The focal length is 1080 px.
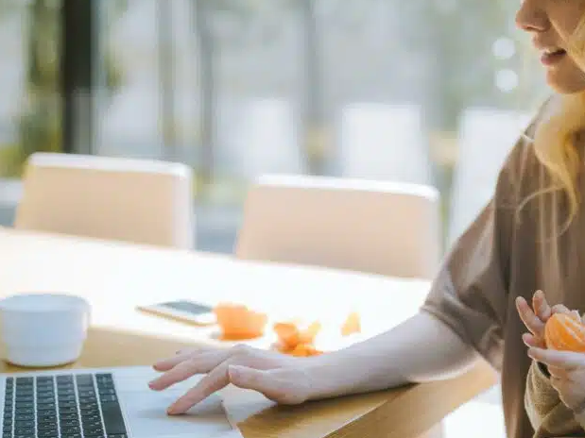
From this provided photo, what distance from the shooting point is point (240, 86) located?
3.79m

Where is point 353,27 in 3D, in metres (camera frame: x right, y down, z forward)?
(0.20, -0.62, 3.50)

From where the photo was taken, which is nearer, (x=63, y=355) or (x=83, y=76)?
(x=63, y=355)

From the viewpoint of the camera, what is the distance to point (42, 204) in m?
2.85

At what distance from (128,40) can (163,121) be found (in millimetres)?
347

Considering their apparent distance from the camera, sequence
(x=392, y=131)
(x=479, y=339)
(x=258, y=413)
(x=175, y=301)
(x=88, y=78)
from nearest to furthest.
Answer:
(x=258, y=413), (x=479, y=339), (x=175, y=301), (x=392, y=131), (x=88, y=78)

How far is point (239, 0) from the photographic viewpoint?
3.75 meters

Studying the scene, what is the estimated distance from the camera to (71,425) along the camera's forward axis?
47.7 inches

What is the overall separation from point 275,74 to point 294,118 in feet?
0.55

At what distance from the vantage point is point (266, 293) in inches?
78.2

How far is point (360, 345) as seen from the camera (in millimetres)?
1421

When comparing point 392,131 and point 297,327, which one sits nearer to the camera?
point 297,327

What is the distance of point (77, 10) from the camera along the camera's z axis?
421cm

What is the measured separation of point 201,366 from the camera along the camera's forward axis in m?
1.34

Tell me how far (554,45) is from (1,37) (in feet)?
11.1

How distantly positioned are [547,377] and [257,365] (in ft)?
1.19

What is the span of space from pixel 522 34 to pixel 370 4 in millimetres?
564

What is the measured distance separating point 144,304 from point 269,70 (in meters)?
1.96

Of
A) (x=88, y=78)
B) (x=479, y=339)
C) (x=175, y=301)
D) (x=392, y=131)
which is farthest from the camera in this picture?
(x=88, y=78)

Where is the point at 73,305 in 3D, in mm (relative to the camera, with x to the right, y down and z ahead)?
(-295, 117, 1504)

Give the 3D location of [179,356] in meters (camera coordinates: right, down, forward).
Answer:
(-0.14, 0.17, 1.38)

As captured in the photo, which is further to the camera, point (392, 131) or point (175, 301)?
point (392, 131)

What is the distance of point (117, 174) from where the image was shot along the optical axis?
2.73m
